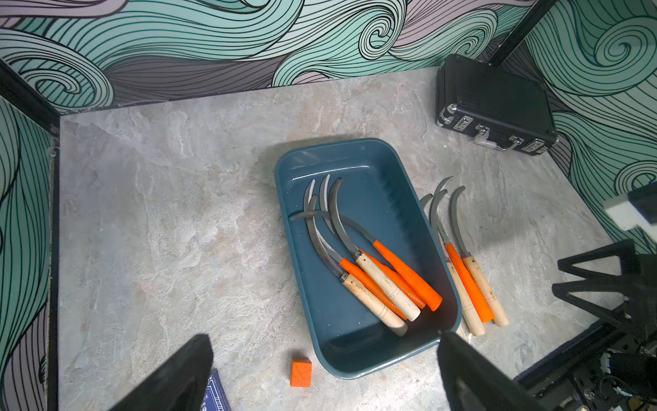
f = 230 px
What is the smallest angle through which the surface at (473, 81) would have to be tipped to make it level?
0 deg
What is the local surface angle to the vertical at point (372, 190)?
87 deg
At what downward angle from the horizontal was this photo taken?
65 deg
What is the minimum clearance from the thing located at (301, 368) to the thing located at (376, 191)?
1.2 cm
